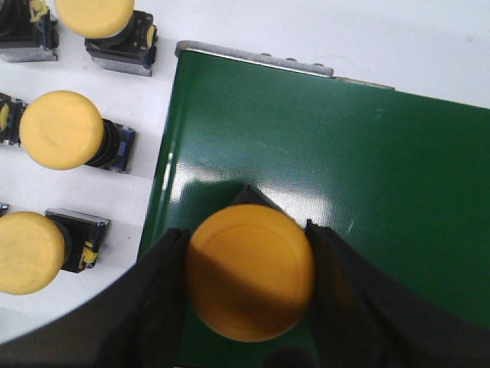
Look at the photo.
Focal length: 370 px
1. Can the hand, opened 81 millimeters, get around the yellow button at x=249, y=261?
yes
